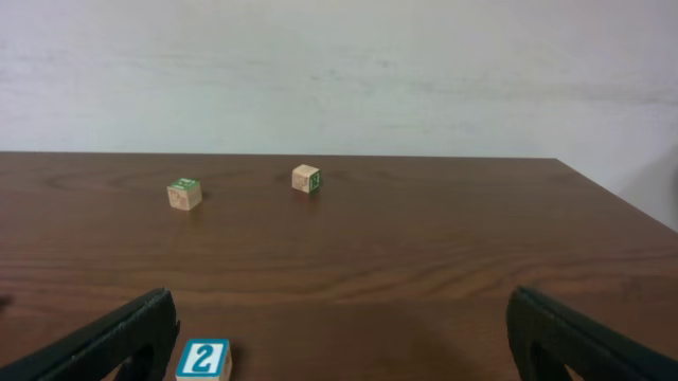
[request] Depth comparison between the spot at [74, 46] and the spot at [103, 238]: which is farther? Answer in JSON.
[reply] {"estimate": "spot at [74, 46]"}
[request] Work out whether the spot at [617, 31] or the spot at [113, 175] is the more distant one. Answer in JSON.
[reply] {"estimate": "spot at [617, 31]"}
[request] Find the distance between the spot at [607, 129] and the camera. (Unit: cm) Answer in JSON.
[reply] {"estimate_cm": 70.6}
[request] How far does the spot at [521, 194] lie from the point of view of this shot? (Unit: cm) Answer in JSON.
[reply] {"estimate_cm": 54.7}
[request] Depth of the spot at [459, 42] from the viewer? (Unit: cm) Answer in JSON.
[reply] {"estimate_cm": 59.6}
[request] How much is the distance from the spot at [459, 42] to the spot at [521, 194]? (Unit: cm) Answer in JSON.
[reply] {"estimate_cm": 28.0}
